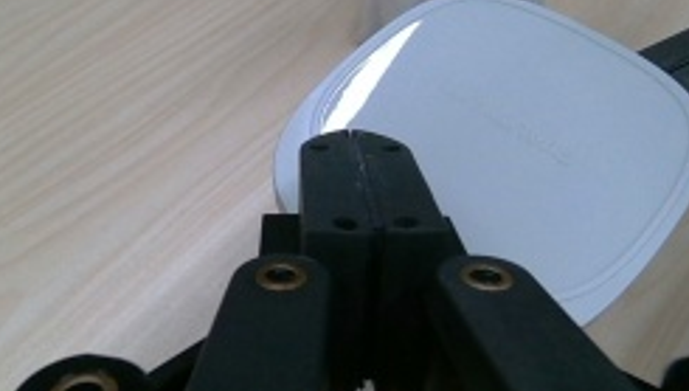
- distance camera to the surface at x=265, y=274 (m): 0.08
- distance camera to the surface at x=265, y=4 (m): 0.34
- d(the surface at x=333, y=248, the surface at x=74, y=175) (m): 0.21
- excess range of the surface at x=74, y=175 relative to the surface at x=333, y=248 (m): 0.17
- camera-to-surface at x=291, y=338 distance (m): 0.06
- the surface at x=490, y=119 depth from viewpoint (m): 0.13
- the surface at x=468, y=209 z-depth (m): 0.11
